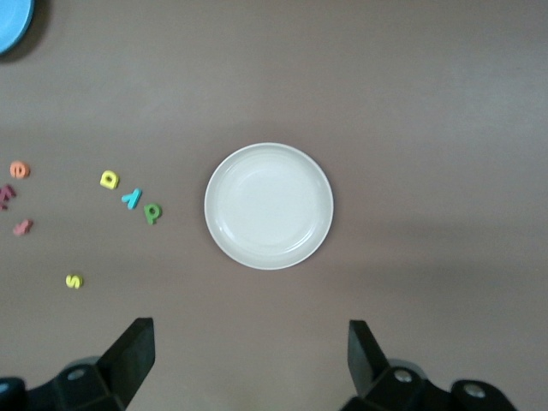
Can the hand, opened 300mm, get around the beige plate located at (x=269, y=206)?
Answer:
Yep.
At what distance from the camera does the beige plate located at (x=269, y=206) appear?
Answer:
532mm.
